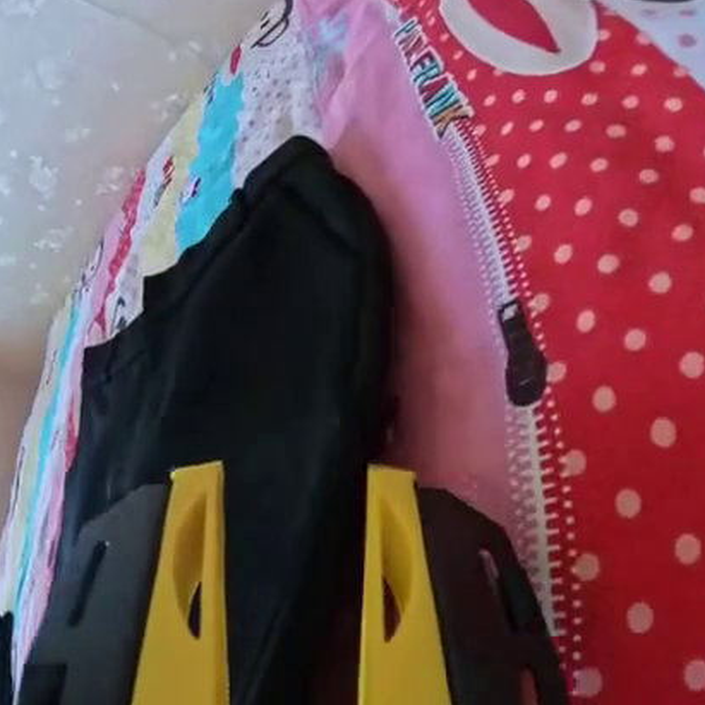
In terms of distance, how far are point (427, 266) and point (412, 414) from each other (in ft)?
0.201

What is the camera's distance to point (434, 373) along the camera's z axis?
16.8cm

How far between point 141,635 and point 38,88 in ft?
2.966

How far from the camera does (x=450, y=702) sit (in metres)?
0.058

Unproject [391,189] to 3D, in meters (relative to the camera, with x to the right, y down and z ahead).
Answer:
(0.020, -0.079, 0.233)

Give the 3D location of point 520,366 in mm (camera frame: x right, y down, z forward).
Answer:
(51, 2, 144)

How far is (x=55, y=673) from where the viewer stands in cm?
5.4

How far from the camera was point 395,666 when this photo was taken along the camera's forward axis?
0.063 meters

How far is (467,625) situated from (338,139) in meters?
0.296

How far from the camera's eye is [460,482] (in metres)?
0.142

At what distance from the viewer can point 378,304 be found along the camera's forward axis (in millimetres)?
187

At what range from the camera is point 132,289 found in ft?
1.725

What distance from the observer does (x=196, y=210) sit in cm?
44.3
